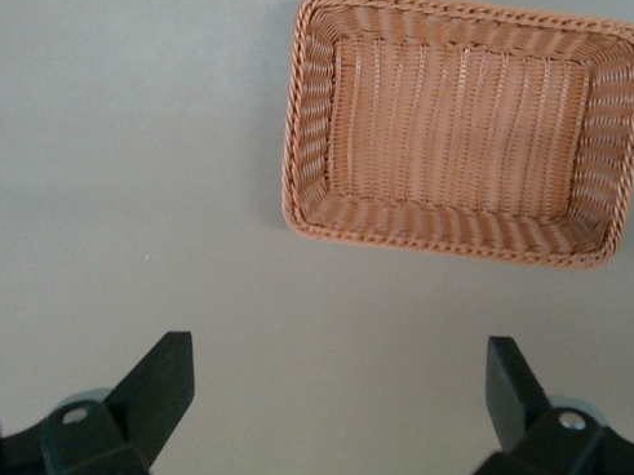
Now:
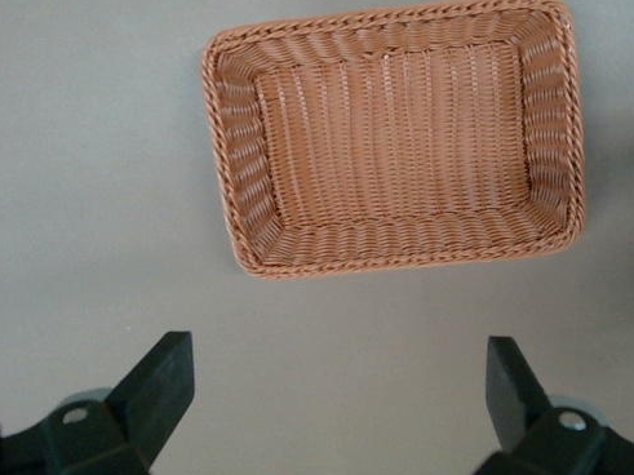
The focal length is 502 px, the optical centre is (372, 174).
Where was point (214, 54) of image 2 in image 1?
[313, 8]
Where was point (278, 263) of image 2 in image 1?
[320, 224]
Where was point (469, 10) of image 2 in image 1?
[563, 25]
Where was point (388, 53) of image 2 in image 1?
[470, 47]
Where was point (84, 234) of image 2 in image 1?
[126, 155]
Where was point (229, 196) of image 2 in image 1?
[291, 148]
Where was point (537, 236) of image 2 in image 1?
[571, 251]
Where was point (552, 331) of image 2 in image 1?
[554, 343]
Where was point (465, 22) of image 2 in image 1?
[553, 35]
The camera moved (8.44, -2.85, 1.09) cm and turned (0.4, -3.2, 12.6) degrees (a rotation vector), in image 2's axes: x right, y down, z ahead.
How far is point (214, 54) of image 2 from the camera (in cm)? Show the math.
In image 1: (313, 8)
Lens distortion: small
Corrected for the turn = (313, 8) rotated by (-0.4, 3.2, -12.6) degrees = (307, 27)
Shift in x = 307 - 214 = 93 px
Pixels from centre = 307 - 372 = -65 px
Depth = (focal length * move right - pixels from centre * move ahead) / shift = (502 * 8.44 - (-65) * 1.09) / 93 = (4236.88 - (-70.85)) / 93 = 4307.73 / 93 = 46.3 cm
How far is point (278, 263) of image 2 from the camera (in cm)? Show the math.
In image 1: (320, 224)
Lens distortion: small
Corrected for the turn = (320, 224) rotated by (-0.4, 3.2, -12.6) degrees = (360, 234)
Shift in x = 360 - 278 = 82 px
Pixels from centre = 360 - 372 = -12 px
Depth = (focal length * move right - pixels from centre * move ahead) / shift = (502 * 8.44 - (-12) * 1.09) / 82 = (4236.88 - (-13.08)) / 82 = 4249.96 / 82 = 51.8 cm
